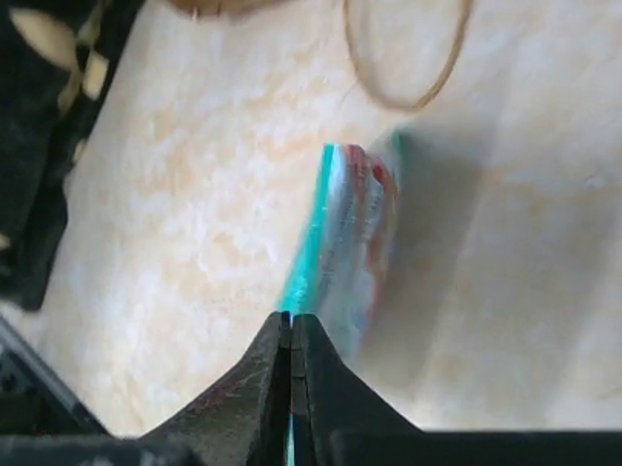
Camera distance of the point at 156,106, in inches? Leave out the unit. 19
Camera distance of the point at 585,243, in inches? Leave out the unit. 10
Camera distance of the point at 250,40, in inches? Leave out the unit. 16
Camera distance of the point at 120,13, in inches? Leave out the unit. 20
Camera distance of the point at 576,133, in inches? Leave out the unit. 10
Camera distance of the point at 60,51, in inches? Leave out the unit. 20
